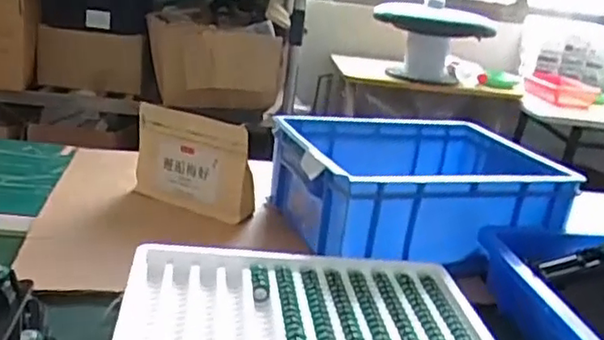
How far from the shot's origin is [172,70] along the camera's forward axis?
1943 millimetres

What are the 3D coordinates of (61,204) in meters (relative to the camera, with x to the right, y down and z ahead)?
(-0.309, 0.044, 0.808)

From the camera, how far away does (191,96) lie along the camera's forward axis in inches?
76.19

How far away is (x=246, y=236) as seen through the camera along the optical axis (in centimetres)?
82.2

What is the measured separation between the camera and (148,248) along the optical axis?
0.63m

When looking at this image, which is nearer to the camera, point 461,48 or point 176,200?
point 176,200

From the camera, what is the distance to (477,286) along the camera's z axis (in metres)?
0.75

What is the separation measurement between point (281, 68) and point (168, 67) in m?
0.35

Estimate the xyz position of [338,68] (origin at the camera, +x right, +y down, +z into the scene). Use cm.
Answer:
(13.7, -38.7, 239.7)

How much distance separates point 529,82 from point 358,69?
63.4cm

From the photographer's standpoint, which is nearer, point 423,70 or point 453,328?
point 453,328

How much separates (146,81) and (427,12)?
1.01 meters

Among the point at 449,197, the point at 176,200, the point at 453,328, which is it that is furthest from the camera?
the point at 176,200

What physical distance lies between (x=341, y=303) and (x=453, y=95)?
5.973 ft

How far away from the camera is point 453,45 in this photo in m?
2.33

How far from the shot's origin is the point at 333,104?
246.9 cm

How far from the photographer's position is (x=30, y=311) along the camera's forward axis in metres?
0.52

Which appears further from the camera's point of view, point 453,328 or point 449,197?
point 449,197

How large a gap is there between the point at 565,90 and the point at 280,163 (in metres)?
1.73

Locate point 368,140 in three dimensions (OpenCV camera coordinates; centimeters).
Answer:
(10.0, -4.4, 94.6)

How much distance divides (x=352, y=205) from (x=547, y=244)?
297mm

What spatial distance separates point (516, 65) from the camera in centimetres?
263.6

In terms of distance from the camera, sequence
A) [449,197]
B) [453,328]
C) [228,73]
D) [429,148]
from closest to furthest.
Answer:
[453,328]
[449,197]
[429,148]
[228,73]
